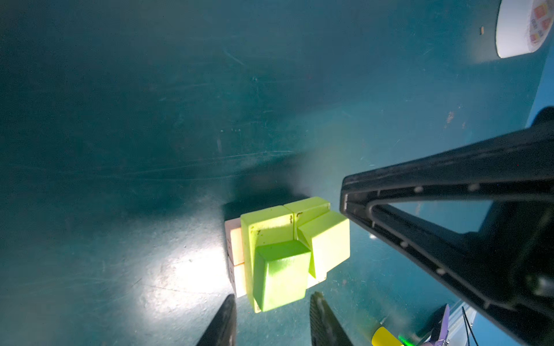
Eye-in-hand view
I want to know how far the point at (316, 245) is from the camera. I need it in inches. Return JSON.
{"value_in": 4.5}

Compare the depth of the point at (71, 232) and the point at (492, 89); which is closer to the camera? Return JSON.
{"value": "point at (71, 232)"}

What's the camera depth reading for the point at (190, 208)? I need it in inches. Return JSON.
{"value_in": 4.7}

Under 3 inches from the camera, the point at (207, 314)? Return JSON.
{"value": false}

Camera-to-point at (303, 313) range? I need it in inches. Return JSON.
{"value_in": 7.7}

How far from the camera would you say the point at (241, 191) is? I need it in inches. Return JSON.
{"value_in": 5.2}

